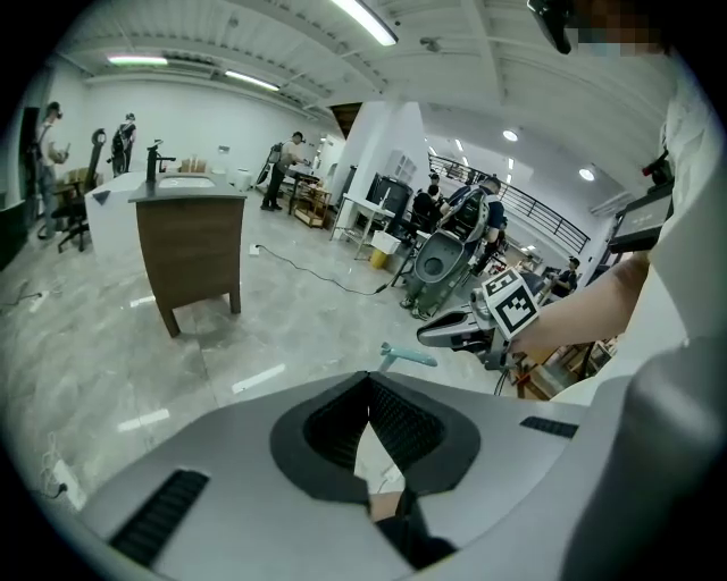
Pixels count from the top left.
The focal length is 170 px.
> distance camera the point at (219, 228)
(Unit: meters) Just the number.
0.606
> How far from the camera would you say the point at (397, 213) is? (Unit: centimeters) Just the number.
282.9
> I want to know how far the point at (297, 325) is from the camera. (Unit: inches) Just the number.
44.2
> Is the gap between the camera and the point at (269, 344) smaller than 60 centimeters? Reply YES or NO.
NO
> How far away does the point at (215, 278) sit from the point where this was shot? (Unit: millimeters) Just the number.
717
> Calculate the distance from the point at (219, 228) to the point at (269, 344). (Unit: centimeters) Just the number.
67.8
